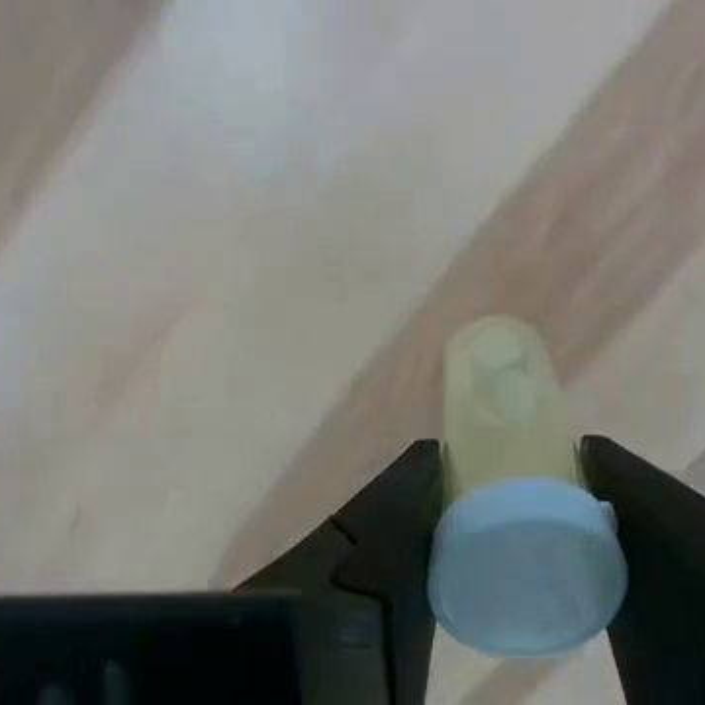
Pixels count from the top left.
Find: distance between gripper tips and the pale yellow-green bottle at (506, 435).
I'd put it at 15mm.
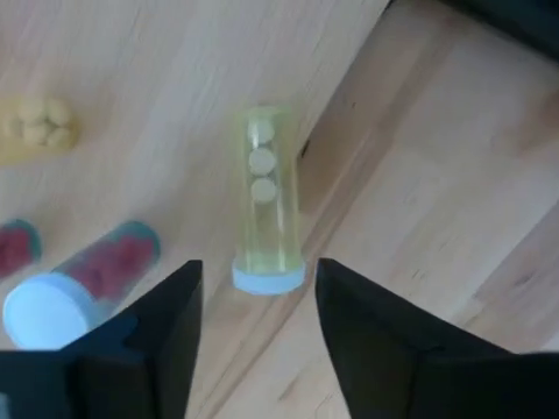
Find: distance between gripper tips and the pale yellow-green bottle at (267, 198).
I'd put it at 42mm.
